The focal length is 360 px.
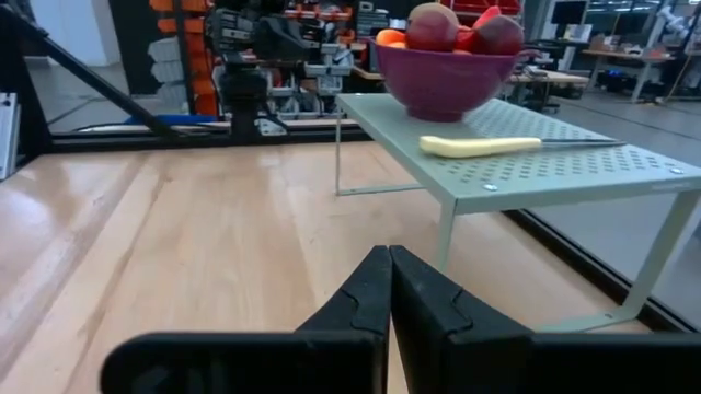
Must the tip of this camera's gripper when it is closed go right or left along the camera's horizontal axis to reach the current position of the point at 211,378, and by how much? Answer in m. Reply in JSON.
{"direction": "left", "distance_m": 0.025}

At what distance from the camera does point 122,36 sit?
414.1 centimetres

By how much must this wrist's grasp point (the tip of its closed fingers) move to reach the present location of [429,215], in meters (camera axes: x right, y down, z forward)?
(0.101, 0.005, 0.408)

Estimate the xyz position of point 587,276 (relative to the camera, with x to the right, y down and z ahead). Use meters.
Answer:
(0.264, 0.087, 0.395)

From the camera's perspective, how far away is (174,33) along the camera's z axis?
264.2 cm

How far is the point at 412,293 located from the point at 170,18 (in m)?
3.21

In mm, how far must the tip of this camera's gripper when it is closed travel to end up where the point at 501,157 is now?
220

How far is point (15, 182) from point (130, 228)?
0.27 m

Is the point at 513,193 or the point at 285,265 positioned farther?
the point at 285,265

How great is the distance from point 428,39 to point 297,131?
519 millimetres

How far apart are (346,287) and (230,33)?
0.52 meters

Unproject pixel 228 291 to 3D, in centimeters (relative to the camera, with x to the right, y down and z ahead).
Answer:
(-12.8, 9.5, 36.1)

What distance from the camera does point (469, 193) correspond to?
22.3 cm

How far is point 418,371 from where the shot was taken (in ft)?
0.24

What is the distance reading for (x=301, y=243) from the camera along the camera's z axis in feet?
1.44

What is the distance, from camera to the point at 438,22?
31.8 cm

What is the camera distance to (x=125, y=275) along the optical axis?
0.36m

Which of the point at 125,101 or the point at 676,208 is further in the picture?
the point at 125,101

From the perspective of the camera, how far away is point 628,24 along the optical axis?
454.0 centimetres

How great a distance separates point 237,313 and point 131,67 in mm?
5031

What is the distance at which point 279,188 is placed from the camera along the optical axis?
565 mm

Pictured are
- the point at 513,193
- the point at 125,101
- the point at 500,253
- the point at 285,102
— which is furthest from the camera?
the point at 285,102

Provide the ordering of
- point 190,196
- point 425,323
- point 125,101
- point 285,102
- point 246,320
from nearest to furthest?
point 425,323, point 246,320, point 190,196, point 125,101, point 285,102

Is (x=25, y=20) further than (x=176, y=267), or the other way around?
(x=25, y=20)

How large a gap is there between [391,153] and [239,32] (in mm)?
347

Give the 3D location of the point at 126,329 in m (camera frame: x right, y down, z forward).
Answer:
(-0.200, 0.116, 0.309)

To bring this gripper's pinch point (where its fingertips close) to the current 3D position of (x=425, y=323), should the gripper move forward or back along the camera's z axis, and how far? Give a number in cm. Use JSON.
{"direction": "back", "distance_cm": 4.1}
